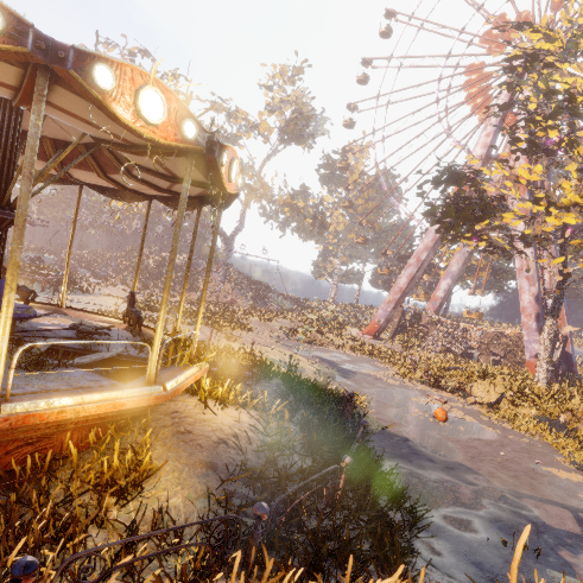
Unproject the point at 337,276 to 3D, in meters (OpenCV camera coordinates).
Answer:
(9.40, -2.90, 78.36)

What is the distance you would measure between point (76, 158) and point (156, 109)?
5033 millimetres

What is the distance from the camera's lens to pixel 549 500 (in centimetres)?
876

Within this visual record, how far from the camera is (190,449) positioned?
5.15m

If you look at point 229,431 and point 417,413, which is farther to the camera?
point 417,413

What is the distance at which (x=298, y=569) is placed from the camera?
11.6ft

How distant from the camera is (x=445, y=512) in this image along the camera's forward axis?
7157mm

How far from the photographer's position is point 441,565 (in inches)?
217

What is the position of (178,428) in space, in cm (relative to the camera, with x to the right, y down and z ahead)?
(-168, 204, 547)

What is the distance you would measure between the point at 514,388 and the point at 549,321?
13.1ft

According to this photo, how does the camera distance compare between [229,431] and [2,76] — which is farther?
[229,431]

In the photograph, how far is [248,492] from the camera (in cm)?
451

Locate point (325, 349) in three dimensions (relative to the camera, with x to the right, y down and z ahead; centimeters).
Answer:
(237, 412, 2624)

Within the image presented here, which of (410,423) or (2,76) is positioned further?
(410,423)

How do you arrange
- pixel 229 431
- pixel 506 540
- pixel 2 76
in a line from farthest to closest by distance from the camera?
pixel 506 540 → pixel 229 431 → pixel 2 76

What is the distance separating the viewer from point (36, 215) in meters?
78.5

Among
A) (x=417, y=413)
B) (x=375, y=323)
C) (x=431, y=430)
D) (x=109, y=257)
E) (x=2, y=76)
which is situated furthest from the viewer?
(x=109, y=257)

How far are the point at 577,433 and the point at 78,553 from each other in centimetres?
1782

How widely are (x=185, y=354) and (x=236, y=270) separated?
50900 millimetres

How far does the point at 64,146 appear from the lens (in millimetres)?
7947

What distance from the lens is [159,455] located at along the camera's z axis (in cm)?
496

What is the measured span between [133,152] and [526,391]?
19.8m

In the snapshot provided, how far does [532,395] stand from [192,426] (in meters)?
17.6
